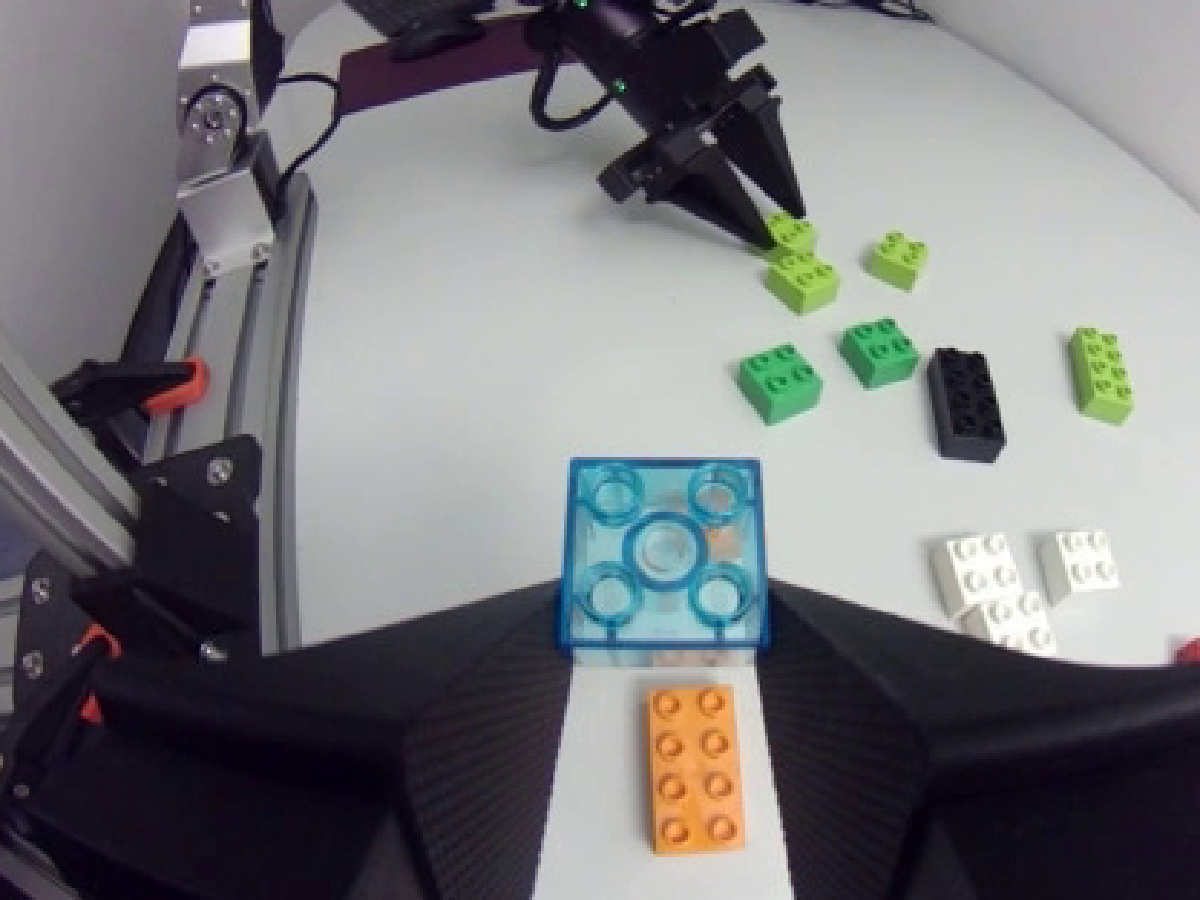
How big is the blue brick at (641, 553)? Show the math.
Physical size ≈ 3.3 cm
Opposite edges: (565, 553), (766, 553)
Size in the image = 766 - 565 = 201 px
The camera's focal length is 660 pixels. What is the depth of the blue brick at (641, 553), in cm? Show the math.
Depth = focal length × physical size / size in the image = 660 × 3.3 / 201 = 10.8 cm
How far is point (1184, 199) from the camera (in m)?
0.57
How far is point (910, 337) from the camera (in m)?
0.38
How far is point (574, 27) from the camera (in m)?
0.33
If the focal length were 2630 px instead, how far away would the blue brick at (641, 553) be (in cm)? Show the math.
Depth = focal length × physical size / size in the image = 2630 × 3.3 / 201 = 43.2 cm
